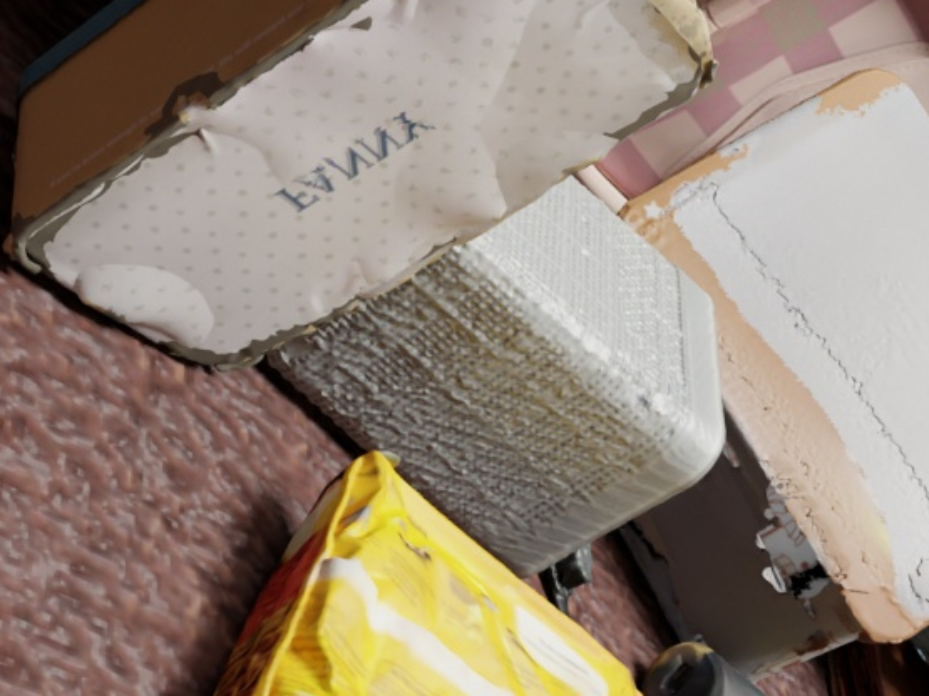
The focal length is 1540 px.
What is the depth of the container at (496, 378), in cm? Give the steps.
Edge pixels: (400, 473), (706, 294)
Real span ≈ 10.9 cm
Apparent span = sqrt((706 - 400)^2 + (473 - 294)^2) = 355 px
Depth = focal length * real span / apparent span = 1540 * 10.9 / 355 = 47.3 cm
